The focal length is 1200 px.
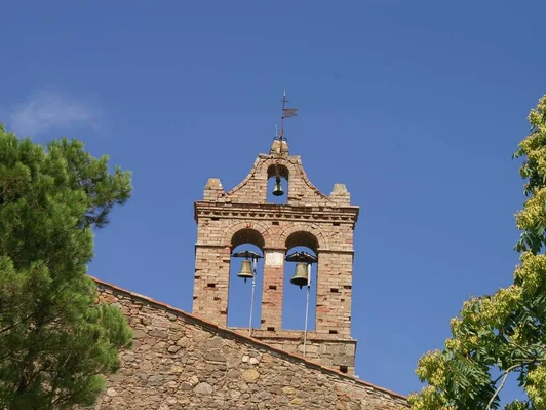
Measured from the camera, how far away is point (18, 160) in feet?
36.0

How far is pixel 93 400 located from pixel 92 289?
106cm

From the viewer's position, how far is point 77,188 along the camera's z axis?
11.9 meters

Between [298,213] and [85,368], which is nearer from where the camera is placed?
[85,368]

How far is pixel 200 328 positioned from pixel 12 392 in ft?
16.6

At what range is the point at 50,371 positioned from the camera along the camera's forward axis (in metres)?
11.1

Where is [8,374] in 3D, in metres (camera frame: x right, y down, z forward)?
(-2.39, 1.53, 10.88)

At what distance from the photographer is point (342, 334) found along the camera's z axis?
2180cm

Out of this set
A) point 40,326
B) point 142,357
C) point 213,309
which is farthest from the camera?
point 213,309

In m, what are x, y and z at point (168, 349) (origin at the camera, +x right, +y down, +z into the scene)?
(-1.35, 1.87, 15.56)

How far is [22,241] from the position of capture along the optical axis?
35.4ft

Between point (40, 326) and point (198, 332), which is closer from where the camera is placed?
point (40, 326)

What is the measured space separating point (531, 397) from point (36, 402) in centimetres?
439

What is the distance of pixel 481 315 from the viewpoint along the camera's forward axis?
37.3 ft

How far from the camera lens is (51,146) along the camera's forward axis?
38.3 feet

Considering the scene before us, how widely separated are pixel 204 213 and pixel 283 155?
2130 mm

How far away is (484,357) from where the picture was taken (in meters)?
11.3

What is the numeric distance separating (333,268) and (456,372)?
1134cm

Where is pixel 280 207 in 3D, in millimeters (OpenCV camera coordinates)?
(148, 40, 23156)

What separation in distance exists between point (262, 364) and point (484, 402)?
15.7 feet

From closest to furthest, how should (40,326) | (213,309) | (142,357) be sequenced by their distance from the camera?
1. (40,326)
2. (142,357)
3. (213,309)

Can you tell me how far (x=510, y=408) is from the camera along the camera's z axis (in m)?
11.1

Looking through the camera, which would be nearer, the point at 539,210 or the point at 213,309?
the point at 539,210
